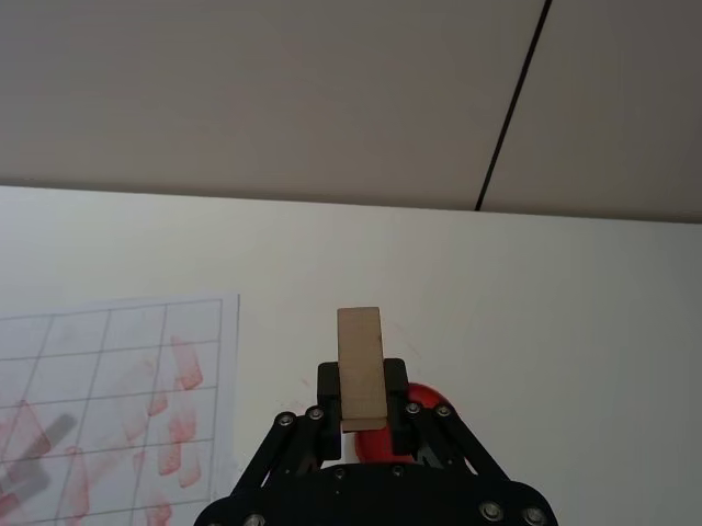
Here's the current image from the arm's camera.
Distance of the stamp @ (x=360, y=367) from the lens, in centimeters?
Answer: 17.0
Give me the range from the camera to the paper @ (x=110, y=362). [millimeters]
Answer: 291
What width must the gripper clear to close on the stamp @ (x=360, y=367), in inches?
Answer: 0.7
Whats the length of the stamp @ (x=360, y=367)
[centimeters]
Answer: 4.9
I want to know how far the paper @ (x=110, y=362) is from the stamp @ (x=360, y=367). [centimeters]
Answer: 20.7
